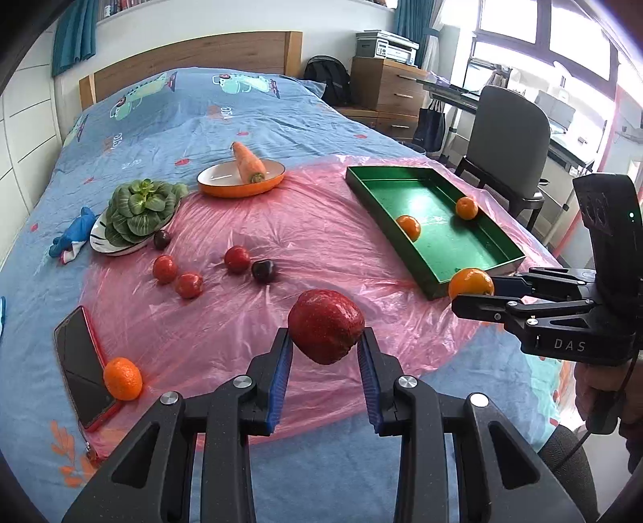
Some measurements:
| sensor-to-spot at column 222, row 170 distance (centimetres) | 46.2 |
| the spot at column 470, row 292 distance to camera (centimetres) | 15.5 |
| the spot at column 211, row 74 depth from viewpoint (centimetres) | 82.0 |
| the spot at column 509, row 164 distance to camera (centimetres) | 78.3 |
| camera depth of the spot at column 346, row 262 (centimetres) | 30.0 |
